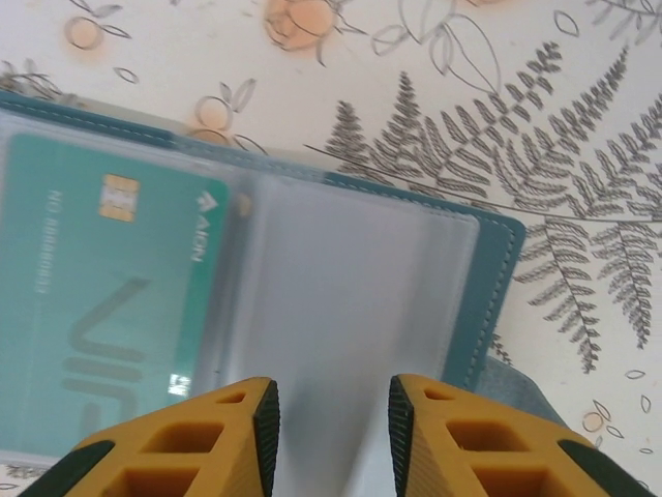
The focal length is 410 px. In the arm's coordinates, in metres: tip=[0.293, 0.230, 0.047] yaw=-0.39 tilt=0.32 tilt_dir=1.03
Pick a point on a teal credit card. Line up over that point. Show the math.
Teal credit card: at (111, 237)
Going straight down, the gripper lands at: (329, 350)
Error right in the picture ~ -0.058 m
Error up in the picture ~ 0.035 m
Picture right, in the arm's axes = (cos(yaw), sin(yaw)) = (cos(-0.39), sin(-0.39)) = (0.925, -0.380)
Picture up, in the arm's axes = (-sin(yaw), cos(yaw)) = (0.380, 0.925)
Move = error right * picture right + error up * picture up = -0.058 * (0.925, -0.380) + 0.035 * (0.380, 0.925) = (-0.040, 0.054) m
Target = tip + move = (0.293, 0.230) + (-0.040, 0.054) = (0.253, 0.284) m
Distance to move = sqrt((-0.040)**2 + 0.054**2) = 0.067 m
Lined up before moving (within 0.02 m)? 0.067 >= 0.02, so no
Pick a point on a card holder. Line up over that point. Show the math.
Card holder: at (329, 284)
Going straight down, the gripper lands at: (329, 350)
Error right in the picture ~ 0.000 m
Error up in the picture ~ 0.021 m
Picture right, in the arm's axes = (cos(yaw), sin(yaw)) = (cos(-0.39), sin(-0.39)) = (0.925, -0.380)
Picture up, in the arm's axes = (-sin(yaw), cos(yaw)) = (0.380, 0.925)
Move = error right * picture right + error up * picture up = 0.000 * (0.925, -0.380) + 0.021 * (0.380, 0.925) = (0.008, 0.019) m
Target = tip + move = (0.293, 0.230) + (0.008, 0.019) = (0.301, 0.249) m
Distance to move = sqrt(0.008**2 + 0.019**2) = 0.021 m
Lined up before moving (within 0.02 m)? 0.021 >= 0.02, so no
